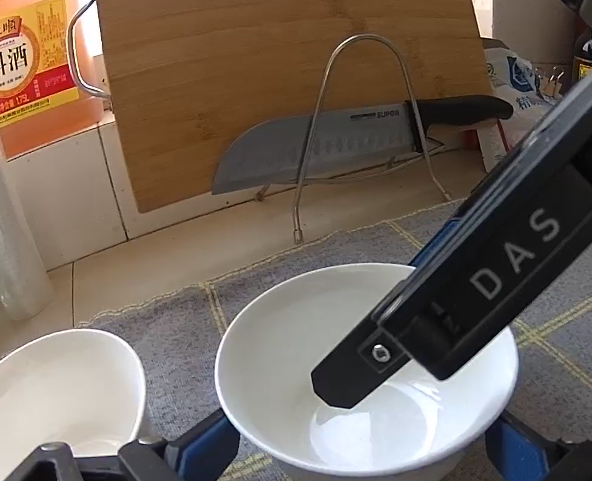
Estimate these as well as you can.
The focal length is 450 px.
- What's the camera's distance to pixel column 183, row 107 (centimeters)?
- 30.1 centimeters
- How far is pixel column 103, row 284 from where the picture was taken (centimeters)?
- 33.4 centimeters
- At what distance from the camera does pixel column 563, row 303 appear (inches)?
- 9.6 inches
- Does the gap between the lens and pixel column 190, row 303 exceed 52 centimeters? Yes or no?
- no
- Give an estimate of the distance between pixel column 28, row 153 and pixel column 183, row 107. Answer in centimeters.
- 14.7 centimeters
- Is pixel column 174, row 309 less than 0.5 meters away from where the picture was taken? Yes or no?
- yes
